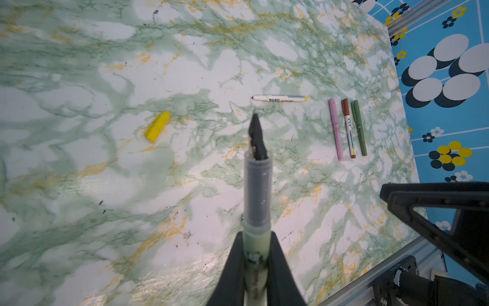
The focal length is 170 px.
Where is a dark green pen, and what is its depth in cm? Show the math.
Position in the image: (355, 109)
Edge pixels: (353, 101), (366, 155)
Size in pixels = sqrt((366 - 353)^2 + (155 - 101)^2) = 56 px
Physical size: about 13.4 cm
Distance from the camera = focal length * physical size / size in pixels = 170 * 13.4 / 56 = 40.7 cm
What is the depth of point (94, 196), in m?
0.182
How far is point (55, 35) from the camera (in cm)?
18.8
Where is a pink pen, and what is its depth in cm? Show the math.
Position in the image: (331, 101)
Edge pixels: (331, 98), (341, 160)
Size in pixels = sqrt((341 - 331)^2 + (160 - 98)^2) = 63 px
Physical size: about 13.5 cm
Distance from the camera = focal length * physical size / size in pixels = 170 * 13.5 / 63 = 36.4 cm
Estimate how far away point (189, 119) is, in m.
0.243
